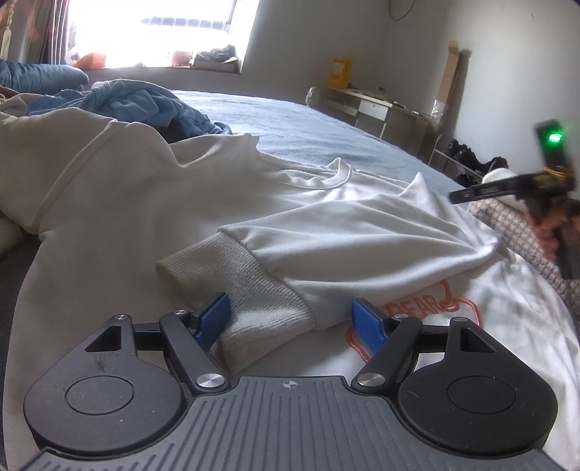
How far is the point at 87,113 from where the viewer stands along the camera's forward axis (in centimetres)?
16.5

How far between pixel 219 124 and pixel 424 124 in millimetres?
1712

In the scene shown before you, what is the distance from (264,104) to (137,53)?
1.85 meters

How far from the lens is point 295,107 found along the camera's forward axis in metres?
1.15

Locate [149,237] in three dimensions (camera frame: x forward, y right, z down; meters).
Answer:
(0.168, -0.096, -0.001)

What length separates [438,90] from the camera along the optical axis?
1.58 metres

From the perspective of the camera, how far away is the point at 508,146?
1.21 metres

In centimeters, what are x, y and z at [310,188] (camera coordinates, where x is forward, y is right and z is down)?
(33.7, 2.4, -6.2)

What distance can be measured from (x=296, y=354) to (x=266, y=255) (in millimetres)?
64

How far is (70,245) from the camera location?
0.12 meters

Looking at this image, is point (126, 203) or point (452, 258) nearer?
point (126, 203)

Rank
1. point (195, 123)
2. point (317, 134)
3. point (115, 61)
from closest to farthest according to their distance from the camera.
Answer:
point (195, 123) < point (317, 134) < point (115, 61)

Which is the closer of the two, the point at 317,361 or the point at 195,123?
the point at 317,361

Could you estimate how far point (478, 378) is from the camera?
0.169 ft

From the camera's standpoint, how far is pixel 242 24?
174.3 cm

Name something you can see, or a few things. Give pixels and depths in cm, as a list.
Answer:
- ribbed cuff (236, 286): 15.5 cm

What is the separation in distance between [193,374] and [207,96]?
3.914 feet

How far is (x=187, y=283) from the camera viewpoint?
0.484 feet
